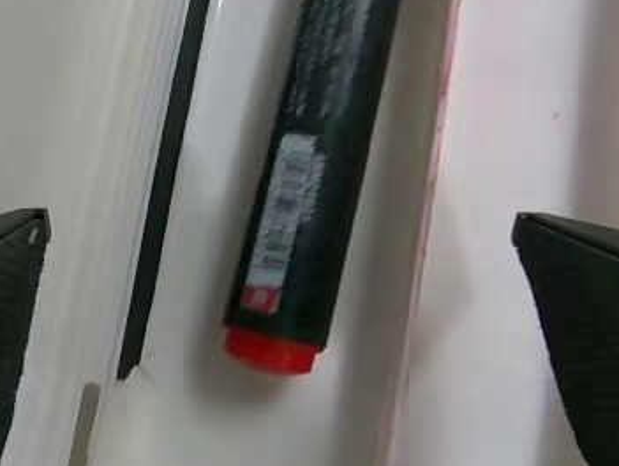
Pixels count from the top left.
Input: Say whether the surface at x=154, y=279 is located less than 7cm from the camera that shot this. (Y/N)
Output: N
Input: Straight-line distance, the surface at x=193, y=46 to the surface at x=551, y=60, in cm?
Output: 7.1cm
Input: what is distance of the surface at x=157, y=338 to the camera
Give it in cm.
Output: 13.5cm
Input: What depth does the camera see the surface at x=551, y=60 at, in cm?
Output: 13.7cm
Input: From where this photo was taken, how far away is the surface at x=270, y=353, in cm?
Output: 12.2cm
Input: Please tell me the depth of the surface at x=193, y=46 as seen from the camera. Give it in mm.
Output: 139mm
